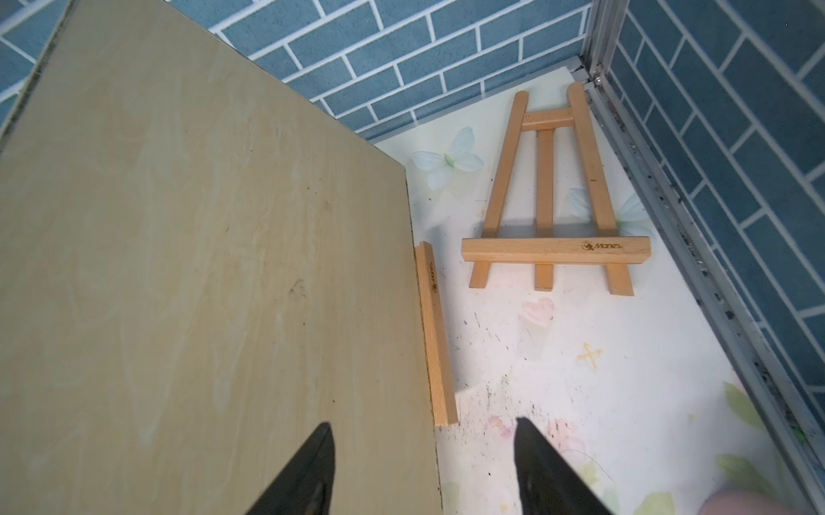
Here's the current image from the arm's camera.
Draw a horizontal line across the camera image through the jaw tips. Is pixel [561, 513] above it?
no
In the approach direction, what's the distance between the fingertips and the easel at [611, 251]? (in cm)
21.9 cm
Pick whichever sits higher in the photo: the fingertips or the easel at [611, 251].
the easel at [611, 251]
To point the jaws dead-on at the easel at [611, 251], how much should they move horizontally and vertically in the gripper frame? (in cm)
right 20.3 cm, then down 3.4 cm
